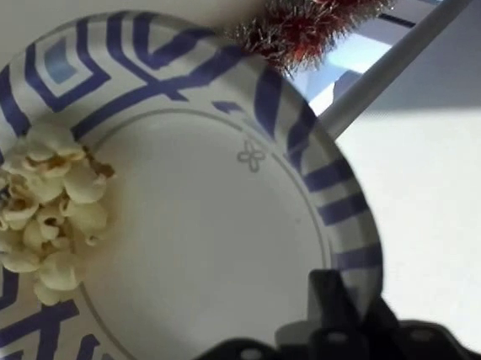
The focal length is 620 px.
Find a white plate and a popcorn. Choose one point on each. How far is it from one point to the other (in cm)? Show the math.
White plate: pixel (240, 214), depth ≈ 19.0 cm
Popcorn: pixel (45, 186), depth ≈ 20.2 cm
Difference in the image plane ≈ 6.4 cm
Depth difference = 20.2 - 19.0 = 1.2 cm
Distance = √(difference in the image plane² + depth difference²) = √(6.4² + 1.2²) = 6.5 cm
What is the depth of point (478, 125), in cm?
83.1
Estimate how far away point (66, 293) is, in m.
0.221
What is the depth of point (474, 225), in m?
0.720
